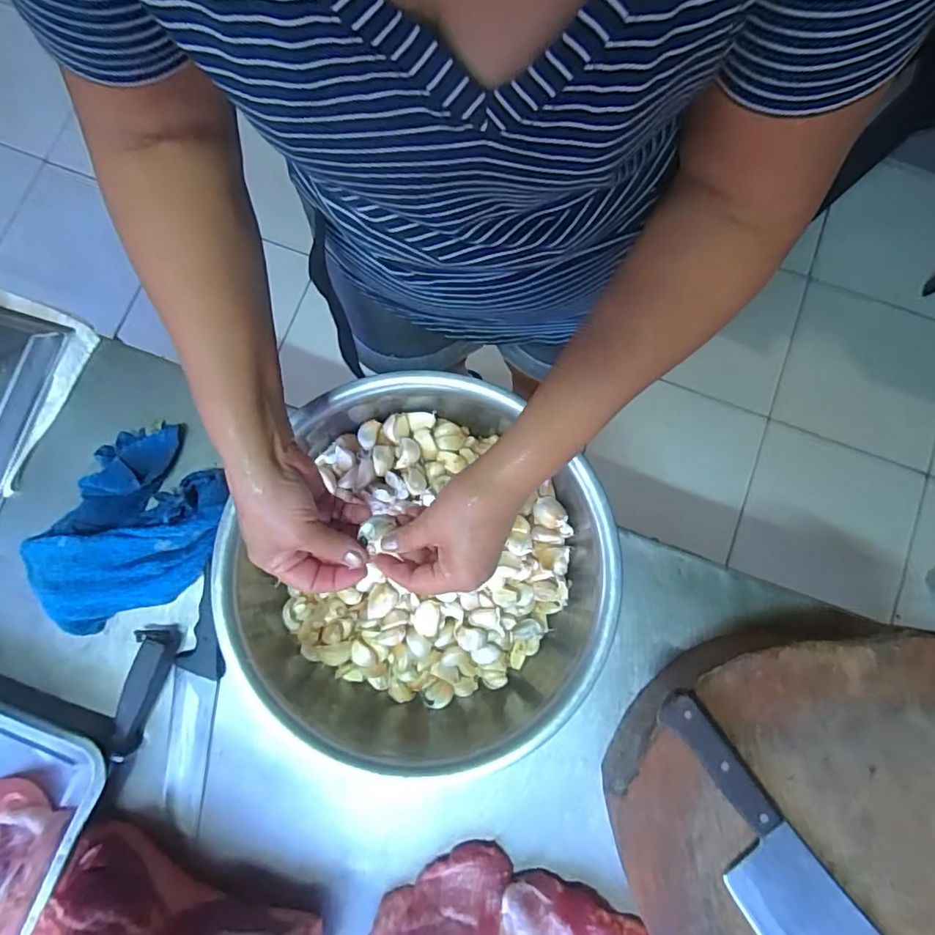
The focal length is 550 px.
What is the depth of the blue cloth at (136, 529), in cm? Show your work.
Endpoints: (46, 613), (221, 469)
Actual span ≈ 24.7 cm
Span in pixels = √((221 − 46)² + (613 − 469)²) = 227 px
Distance = focal length × actual span ÷ span in pixels = 550 × 24.7 ÷ 227 = 59.8 cm
